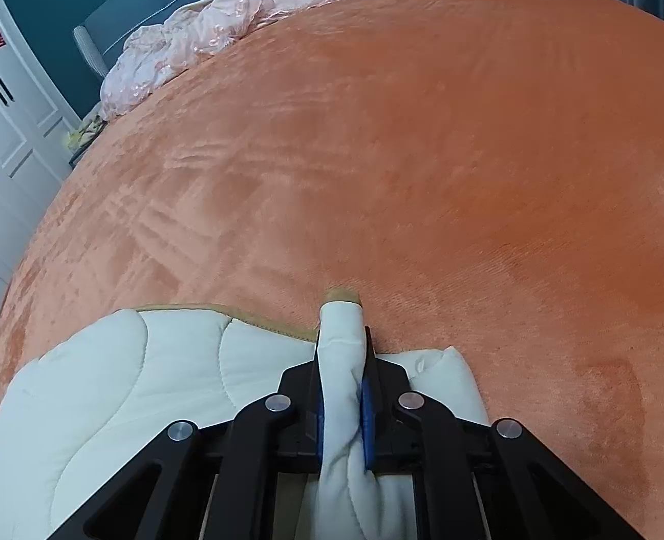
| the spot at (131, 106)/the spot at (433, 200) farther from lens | the spot at (131, 106) |
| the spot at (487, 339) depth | 10.6 cm |
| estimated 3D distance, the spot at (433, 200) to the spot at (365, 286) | 5.7 cm |
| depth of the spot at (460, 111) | 19.1 cm |
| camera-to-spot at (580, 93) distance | 16.2 cm |
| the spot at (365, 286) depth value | 14.0 cm |
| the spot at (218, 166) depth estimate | 26.4 cm |
